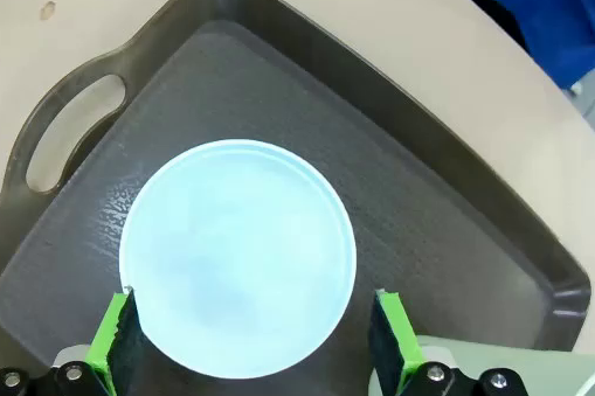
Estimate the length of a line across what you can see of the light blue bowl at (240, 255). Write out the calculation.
Physical size ~ 11.3 cm
Edges: (190, 150), (288, 367)
Size in the image = sqrt((288 - 190)**2 + (367 - 150)**2) = 238 px
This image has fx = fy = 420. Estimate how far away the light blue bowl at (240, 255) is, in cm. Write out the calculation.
Distance from the camera = focal length * physical size / size in the image = 420 * 11.3 / 238 = 19.9 cm
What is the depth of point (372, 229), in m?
0.260
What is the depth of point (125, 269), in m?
0.185
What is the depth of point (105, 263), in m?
0.237
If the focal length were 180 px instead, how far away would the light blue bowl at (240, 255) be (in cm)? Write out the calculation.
Distance from the camera = focal length * physical size / size in the image = 180 * 11.3 / 238 = 8.5 cm
